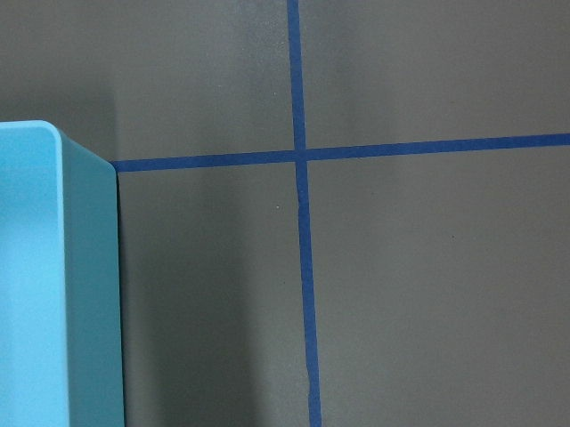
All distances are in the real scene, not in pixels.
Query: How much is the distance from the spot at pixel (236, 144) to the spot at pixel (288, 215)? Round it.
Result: 8 cm
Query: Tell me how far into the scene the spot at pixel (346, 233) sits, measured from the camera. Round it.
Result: 36 cm
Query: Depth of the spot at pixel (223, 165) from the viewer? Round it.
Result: 37 cm
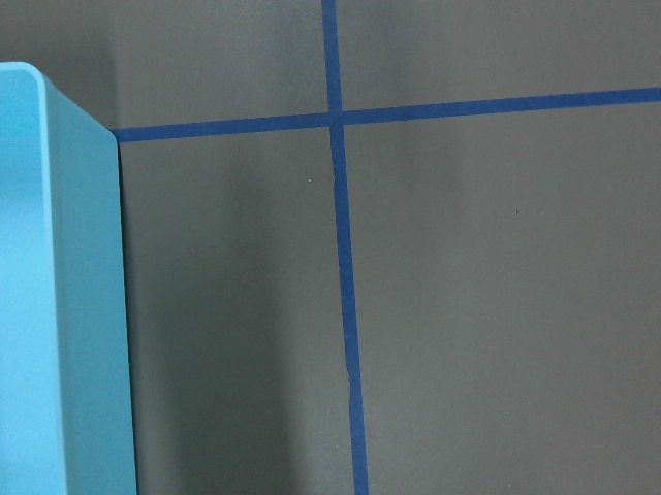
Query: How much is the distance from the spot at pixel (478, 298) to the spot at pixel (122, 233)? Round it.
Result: 27 cm
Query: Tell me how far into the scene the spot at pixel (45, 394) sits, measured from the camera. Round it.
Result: 36 cm
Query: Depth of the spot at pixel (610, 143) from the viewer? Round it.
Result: 35 cm
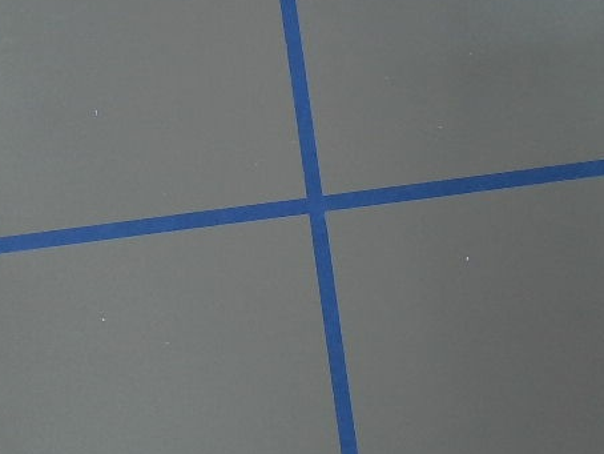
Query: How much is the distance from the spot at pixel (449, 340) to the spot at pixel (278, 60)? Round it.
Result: 20 cm
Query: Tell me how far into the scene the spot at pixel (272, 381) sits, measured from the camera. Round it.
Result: 38 cm
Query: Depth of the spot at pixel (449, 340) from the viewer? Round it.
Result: 38 cm
